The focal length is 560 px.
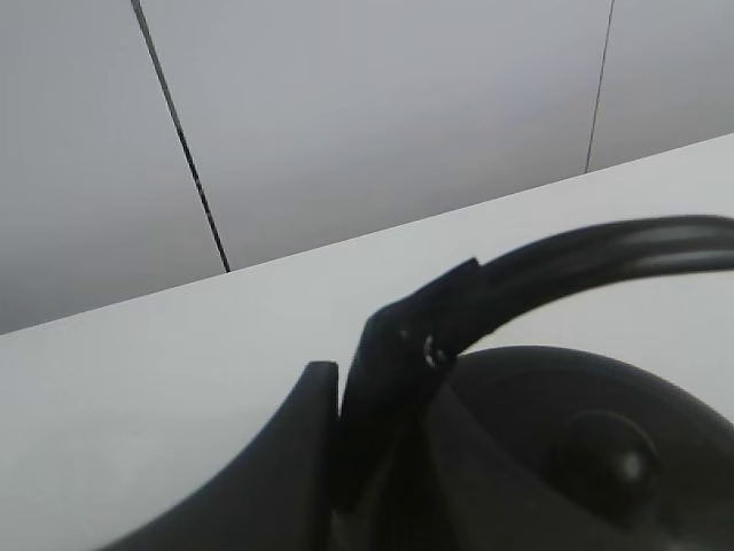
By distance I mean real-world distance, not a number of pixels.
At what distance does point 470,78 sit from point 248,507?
1.566 feet

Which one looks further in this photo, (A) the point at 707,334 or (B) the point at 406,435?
(A) the point at 707,334

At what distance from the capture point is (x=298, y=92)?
45.0 cm

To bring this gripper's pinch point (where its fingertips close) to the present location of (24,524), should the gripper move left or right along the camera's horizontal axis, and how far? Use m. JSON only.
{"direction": "left", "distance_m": 0.197}

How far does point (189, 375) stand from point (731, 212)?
43.8 cm

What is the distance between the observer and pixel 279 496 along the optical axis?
0.226ft

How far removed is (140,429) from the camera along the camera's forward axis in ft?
1.221

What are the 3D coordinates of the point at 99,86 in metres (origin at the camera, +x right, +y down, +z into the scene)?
(-0.185, -0.114, 0.397)

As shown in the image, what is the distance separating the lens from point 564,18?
49.3 cm

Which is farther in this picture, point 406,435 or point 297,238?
point 297,238

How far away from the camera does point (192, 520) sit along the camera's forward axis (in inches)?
2.49

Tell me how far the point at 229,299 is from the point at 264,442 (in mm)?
391

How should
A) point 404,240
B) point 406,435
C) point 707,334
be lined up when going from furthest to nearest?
1. point 404,240
2. point 707,334
3. point 406,435

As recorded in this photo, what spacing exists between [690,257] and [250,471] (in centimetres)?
6.6

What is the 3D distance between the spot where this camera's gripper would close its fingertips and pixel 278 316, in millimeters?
325

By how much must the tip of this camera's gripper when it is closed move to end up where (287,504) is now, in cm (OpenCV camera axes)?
(-0.9, -0.2, -5.4)

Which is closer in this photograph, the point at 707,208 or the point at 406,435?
the point at 406,435

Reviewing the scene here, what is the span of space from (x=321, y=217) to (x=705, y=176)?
342mm

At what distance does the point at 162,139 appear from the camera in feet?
1.426

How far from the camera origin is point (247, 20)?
1.324ft

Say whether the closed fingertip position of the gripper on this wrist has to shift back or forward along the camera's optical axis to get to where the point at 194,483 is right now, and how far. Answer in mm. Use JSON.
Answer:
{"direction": "forward", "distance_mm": 215}

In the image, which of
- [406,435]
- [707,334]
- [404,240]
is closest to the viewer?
[406,435]

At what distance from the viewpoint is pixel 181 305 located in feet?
1.525

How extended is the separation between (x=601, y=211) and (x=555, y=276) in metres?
0.441

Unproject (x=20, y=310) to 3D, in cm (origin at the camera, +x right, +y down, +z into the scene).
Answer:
(-29.5, 5.1, 48.8)

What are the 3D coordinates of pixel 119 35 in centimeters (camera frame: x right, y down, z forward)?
(-16.3, -14.3, 38.1)

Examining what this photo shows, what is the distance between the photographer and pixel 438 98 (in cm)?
49.7
